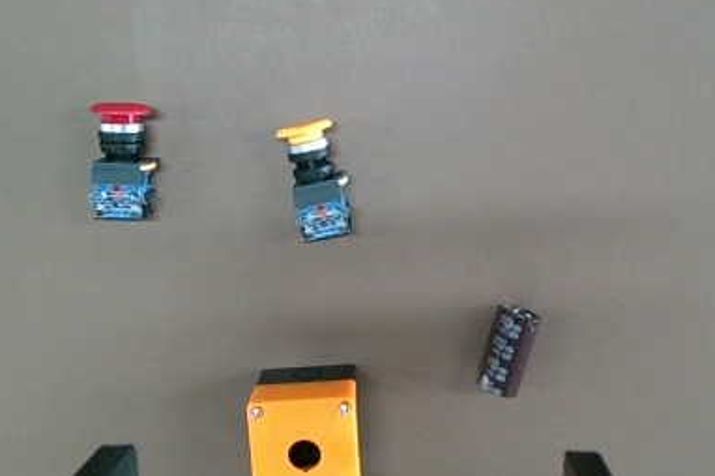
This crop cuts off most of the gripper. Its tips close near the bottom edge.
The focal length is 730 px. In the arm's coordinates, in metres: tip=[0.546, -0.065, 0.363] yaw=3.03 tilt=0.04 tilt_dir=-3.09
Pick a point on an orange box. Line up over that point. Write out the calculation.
Orange box: pixel (302, 409)
Spot straight below the gripper: (366, 233)
Offset right in the picture ≈ -0.044 m
Offset up in the picture ≈ -0.108 m
Picture right, in the arm's axes = (cos(yaw), sin(yaw)) = (cos(3.03), sin(3.03)) = (-0.994, 0.111)
Picture up, in the arm's axes = (-sin(yaw), cos(yaw)) = (-0.111, -0.994)
Move = offset right × picture right + offset up × picture up = -0.044 × (-0.994, 0.111) + (-0.108) × (-0.111, -0.994) = (0.056, 0.102) m
New position = tip + move = (0.546, -0.065) + (0.056, 0.102) = (0.602, 0.037) m
Length of the move = √(0.056² + 0.102²) = 0.116 m
Lined up to begin with (within 0.02 m)? 0.116 ≥ 0.02, so no
